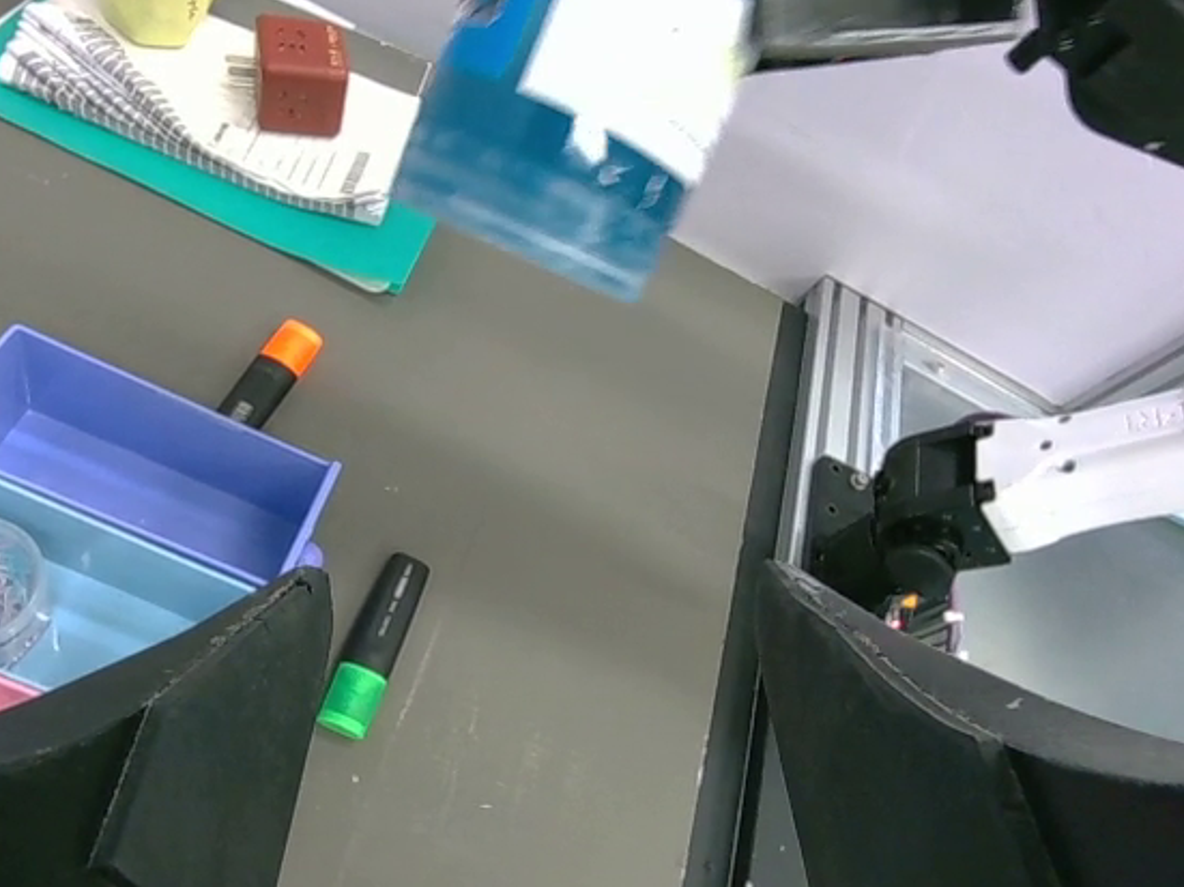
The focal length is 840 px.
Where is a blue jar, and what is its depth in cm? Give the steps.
Location: (576, 104)
Edge pixels: (451, 38), (716, 139)
Apparent span = sqrt((716 - 451)^2 + (139 - 38)^2) = 284 px
Physical span: about 5.8 cm
Distance = focal length * physical span / apparent span = 840 * 5.8 / 284 = 17.2 cm
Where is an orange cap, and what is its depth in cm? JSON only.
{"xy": [295, 344], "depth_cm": 51.3}
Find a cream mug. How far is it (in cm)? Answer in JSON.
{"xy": [157, 1], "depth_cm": 54.5}
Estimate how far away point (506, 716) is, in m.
0.47
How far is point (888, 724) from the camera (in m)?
0.09
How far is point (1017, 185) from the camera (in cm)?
67.0
